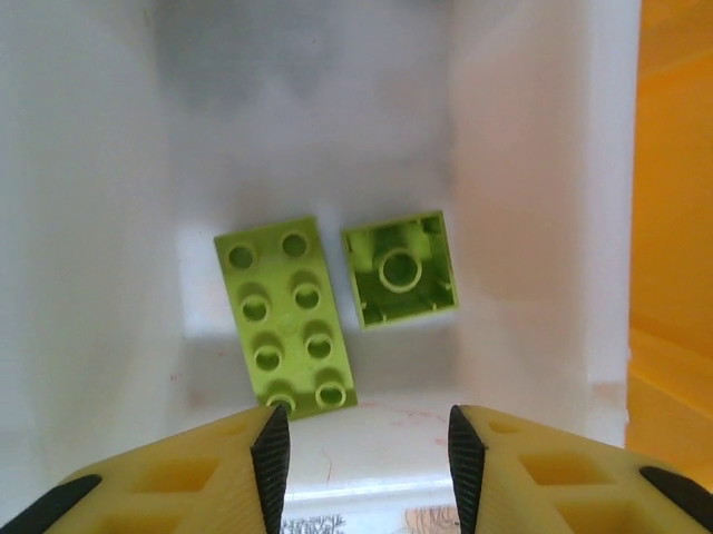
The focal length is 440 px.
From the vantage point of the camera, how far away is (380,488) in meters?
0.170

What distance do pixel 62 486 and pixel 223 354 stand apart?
0.094 metres

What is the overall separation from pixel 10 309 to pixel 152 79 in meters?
0.093

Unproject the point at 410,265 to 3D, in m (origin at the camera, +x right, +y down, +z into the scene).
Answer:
(0.016, -0.001, 0.135)

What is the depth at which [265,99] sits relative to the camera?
145 mm

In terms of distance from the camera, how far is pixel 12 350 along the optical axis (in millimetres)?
148

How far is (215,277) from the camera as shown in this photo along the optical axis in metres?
0.152

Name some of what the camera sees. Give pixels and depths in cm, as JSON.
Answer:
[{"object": "white bin", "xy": [535, 223], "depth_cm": 16.2}]

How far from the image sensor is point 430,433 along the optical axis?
16.9 cm

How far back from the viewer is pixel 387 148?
15.1 centimetres

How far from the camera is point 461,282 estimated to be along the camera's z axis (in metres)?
0.162

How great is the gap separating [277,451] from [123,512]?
32 mm

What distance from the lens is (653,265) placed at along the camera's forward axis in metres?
0.128

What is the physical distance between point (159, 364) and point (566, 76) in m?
0.180

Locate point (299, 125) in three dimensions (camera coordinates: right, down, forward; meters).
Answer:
(-0.021, -0.049, 0.147)
